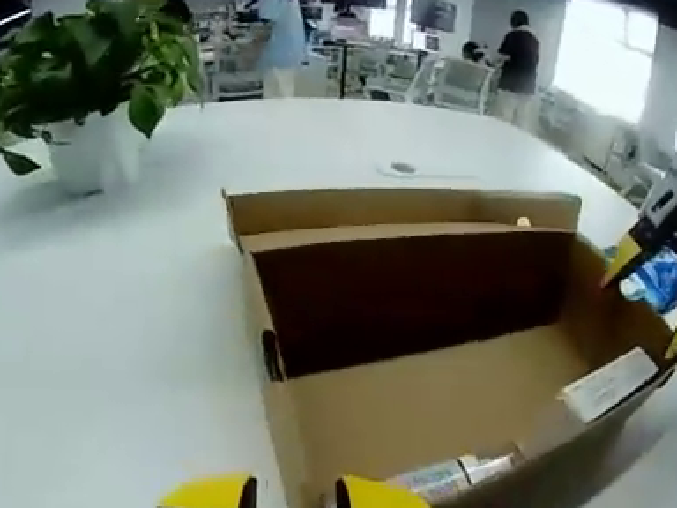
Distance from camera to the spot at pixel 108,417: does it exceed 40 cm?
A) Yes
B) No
B
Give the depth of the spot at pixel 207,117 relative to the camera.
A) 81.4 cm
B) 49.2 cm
A
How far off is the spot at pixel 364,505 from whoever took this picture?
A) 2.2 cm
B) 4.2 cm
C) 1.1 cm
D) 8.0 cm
D
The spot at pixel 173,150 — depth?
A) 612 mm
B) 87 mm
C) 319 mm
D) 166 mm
A
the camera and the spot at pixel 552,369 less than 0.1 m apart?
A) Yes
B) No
B
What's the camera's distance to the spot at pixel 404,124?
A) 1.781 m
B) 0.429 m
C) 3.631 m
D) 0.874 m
D
